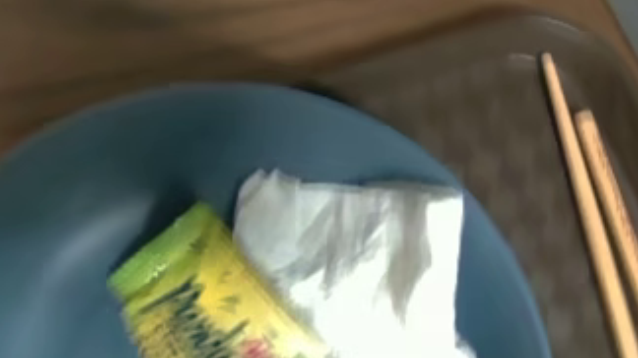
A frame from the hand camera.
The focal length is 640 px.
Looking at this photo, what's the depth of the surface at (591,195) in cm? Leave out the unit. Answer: 26.2
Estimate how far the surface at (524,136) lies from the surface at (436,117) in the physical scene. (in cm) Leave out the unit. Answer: 3.8
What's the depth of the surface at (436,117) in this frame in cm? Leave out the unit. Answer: 26.7
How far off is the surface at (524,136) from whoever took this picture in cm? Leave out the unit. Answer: 27.0
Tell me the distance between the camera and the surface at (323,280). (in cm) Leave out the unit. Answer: 21.4
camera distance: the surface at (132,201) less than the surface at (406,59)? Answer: Yes
